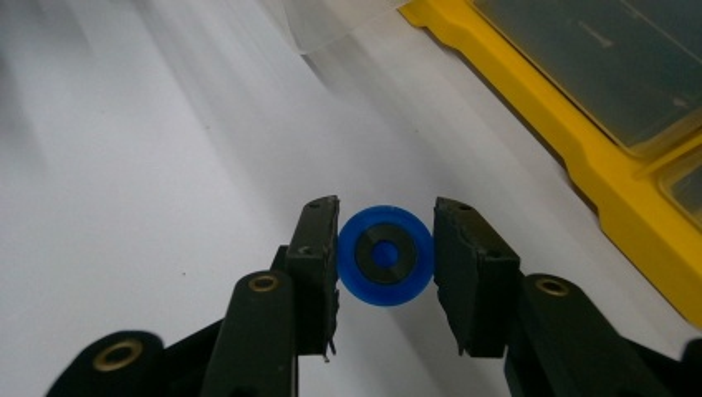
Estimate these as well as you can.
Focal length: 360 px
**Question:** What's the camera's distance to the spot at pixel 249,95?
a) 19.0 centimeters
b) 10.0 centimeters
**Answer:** a) 19.0 centimeters

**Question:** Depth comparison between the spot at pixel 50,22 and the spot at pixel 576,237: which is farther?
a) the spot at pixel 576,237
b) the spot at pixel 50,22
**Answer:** b) the spot at pixel 50,22

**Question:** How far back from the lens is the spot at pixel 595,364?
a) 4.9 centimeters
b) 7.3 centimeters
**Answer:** a) 4.9 centimeters

